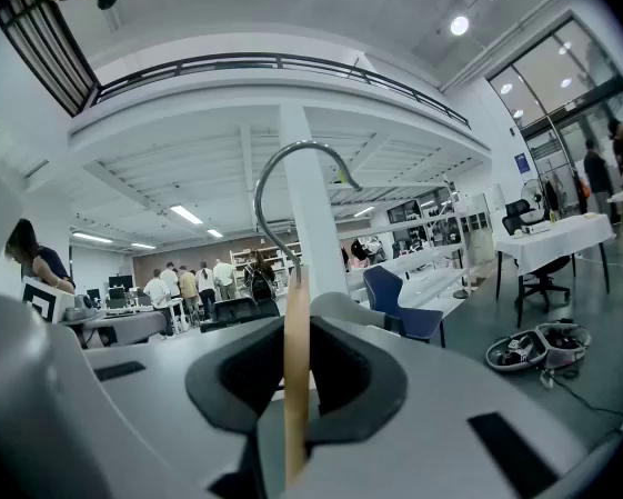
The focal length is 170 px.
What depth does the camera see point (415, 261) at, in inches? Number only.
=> 63.9
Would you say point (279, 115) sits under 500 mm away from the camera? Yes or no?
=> No.
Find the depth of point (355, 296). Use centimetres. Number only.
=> 257.1
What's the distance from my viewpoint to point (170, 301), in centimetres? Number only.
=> 321.2
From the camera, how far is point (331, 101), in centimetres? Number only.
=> 129.5
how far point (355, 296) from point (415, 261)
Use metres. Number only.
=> 1.190
